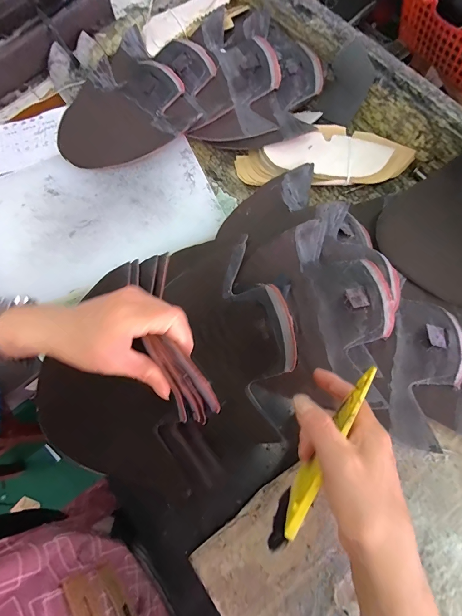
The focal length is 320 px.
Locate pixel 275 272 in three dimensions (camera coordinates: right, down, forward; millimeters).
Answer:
(47, -38, 340)

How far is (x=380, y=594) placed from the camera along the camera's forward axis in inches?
6.87

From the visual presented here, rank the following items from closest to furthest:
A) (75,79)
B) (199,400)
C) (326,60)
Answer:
(199,400) → (326,60) → (75,79)

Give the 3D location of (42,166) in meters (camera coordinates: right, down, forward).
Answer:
(-0.250, -0.188, 0.420)

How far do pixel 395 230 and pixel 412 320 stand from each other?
0.124m

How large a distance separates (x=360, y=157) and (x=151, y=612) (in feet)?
1.706

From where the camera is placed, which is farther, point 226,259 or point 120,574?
point 226,259

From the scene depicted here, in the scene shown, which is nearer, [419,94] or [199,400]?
[199,400]

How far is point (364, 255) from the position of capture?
1.122 ft

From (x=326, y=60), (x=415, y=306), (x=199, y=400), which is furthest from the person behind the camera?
(x=326, y=60)

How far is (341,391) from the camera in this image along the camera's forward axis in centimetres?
25.8

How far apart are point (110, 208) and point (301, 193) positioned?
240mm

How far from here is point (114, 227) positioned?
15.27 inches

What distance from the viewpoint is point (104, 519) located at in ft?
1.182

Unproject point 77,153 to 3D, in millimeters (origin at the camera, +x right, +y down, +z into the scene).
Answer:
(-204, -206, 421)

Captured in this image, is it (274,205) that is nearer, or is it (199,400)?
(199,400)

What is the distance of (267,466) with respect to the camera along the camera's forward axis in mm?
309

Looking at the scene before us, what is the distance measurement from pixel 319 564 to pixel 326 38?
594 mm

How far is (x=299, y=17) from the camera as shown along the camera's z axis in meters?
0.426

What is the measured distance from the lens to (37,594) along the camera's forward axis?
0.195m

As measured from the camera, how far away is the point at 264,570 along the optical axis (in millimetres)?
270

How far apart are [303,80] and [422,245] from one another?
26.7 centimetres
